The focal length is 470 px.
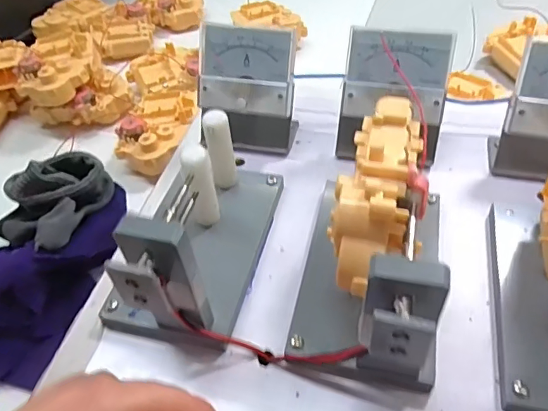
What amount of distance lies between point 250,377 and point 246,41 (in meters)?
0.207

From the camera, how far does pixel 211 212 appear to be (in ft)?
0.895

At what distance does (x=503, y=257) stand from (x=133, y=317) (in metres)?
0.200

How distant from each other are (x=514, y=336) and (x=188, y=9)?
53.0 cm

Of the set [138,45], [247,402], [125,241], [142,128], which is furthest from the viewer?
[138,45]

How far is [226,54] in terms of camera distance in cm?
31.4

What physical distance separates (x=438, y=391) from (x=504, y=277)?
0.248ft

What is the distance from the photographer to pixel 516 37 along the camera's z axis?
19.92 inches

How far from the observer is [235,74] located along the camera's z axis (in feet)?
1.034

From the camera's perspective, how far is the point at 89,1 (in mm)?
621

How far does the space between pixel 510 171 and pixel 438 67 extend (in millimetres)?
80

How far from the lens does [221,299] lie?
0.820 ft

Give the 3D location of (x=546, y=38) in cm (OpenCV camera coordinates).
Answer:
(28.4, -17.4, 49.3)

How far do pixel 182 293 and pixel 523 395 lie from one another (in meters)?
0.154

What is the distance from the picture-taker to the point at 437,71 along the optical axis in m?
0.291

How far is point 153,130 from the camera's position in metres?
0.414

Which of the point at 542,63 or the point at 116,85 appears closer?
the point at 542,63

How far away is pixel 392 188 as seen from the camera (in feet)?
0.632

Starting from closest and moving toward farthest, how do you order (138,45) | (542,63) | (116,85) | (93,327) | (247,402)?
(247,402)
(93,327)
(542,63)
(116,85)
(138,45)

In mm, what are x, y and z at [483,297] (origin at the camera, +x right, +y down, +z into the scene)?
(109, 48, 248)

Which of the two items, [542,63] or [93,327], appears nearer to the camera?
[93,327]

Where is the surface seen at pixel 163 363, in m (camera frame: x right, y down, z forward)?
(-0.055, 0.079, 0.236)

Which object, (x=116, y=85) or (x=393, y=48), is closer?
(x=393, y=48)
